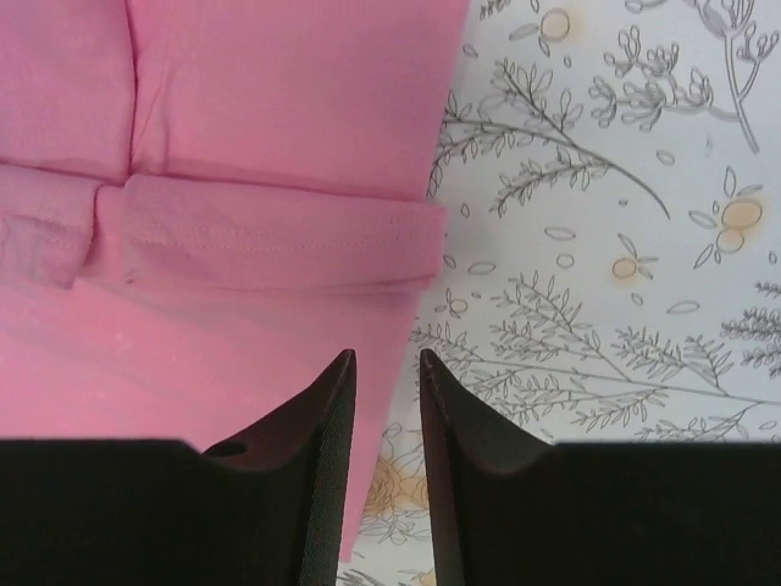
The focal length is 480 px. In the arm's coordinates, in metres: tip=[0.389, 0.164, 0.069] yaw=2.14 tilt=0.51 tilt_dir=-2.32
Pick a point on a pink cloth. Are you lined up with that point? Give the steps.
Pink cloth: at (217, 225)
Spot straight below the gripper: (405, 299)
Gap right in the image ≈ -0.066 m
Gap up in the image ≈ 0.034 m
Image right, in the arm's axes = (cos(yaw), sin(yaw)) = (cos(2.14), sin(2.14)) = (-0.539, 0.842)
Image up, in the arm's axes = (-sin(yaw), cos(yaw)) = (-0.842, -0.539)
Move = gap right × image right + gap up × image up = -0.066 × (-0.539, 0.842) + 0.034 × (-0.842, -0.539) = (0.007, -0.074) m
New position = tip + move = (0.389, 0.164) + (0.007, -0.074) = (0.396, 0.090) m
Length of the move = √(0.007² + (-0.074)²) = 0.074 m
Lined up (within 0.02 m)? 0.074 ≥ 0.02, so no
